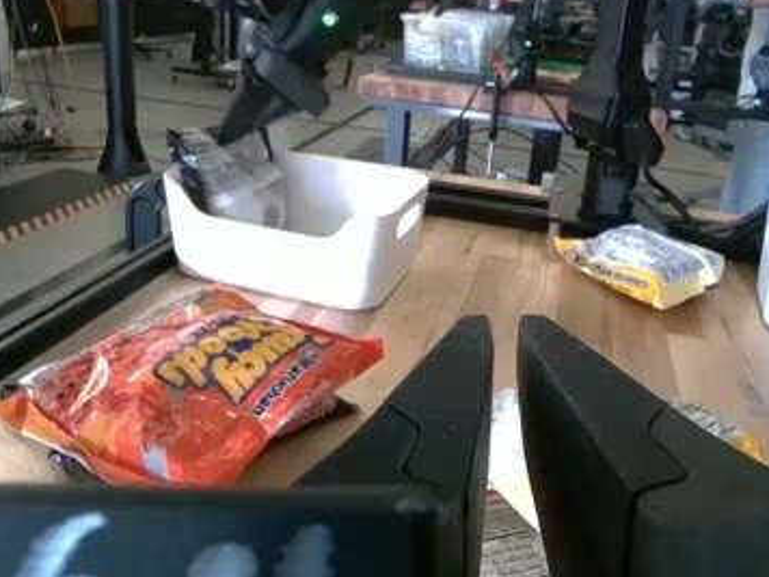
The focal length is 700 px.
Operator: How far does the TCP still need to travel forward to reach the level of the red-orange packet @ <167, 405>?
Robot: 16.8 cm
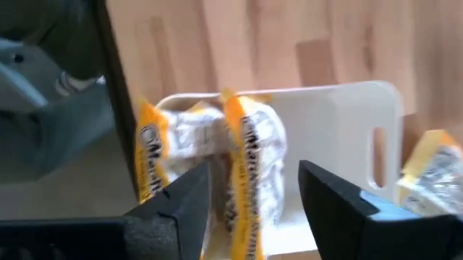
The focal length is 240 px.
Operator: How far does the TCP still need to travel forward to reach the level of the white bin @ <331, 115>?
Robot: 15.7 cm
